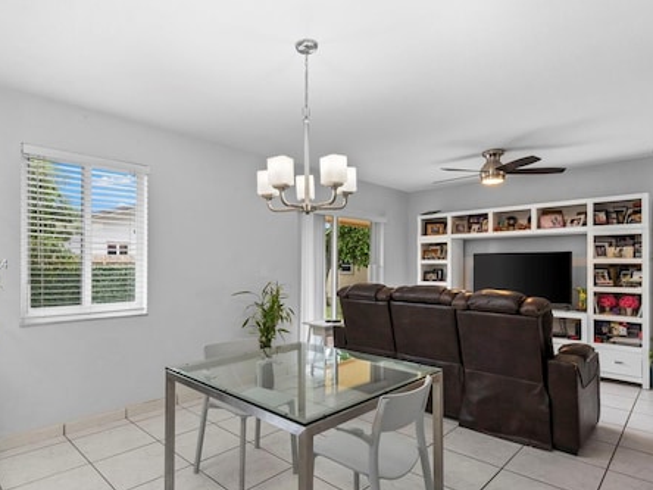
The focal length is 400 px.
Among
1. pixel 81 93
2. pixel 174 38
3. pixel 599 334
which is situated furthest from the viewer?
pixel 599 334

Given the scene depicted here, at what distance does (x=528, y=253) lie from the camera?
18.5 feet

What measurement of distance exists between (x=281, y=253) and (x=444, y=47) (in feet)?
9.17

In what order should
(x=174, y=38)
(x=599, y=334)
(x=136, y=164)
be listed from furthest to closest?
(x=599, y=334) > (x=136, y=164) > (x=174, y=38)

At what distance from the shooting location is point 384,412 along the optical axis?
156 centimetres

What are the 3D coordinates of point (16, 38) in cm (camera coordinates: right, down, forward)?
(-174, -115, 218)

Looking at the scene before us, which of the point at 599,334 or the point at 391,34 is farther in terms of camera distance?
the point at 599,334

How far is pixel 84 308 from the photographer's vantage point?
10.2 ft

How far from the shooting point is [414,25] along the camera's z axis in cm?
224

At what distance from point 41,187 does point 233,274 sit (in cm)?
187

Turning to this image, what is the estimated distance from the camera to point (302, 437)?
145cm

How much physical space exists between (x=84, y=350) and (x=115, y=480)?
114cm

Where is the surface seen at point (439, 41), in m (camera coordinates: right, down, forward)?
(0.62, -1.14, 2.41)

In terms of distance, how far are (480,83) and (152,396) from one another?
143 inches

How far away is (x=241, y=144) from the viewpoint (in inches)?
164

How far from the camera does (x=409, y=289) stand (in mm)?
3410

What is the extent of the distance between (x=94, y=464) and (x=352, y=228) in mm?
4488

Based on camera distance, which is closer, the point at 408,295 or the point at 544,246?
the point at 408,295

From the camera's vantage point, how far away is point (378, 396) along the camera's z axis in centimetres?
180

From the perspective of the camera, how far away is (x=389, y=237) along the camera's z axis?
6616 millimetres

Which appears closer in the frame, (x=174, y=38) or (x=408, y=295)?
(x=174, y=38)

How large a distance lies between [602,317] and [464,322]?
9.25ft

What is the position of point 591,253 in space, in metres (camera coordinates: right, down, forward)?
(3.10, 0.12, 5.10)
